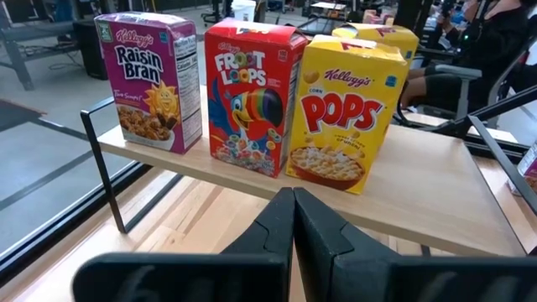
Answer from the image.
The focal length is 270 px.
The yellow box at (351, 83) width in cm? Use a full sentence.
Width-wise, the yellow box at (351, 83) comes in at 7.2 cm.

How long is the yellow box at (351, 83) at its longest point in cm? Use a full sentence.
The length of the yellow box at (351, 83) is about 12.4 cm.

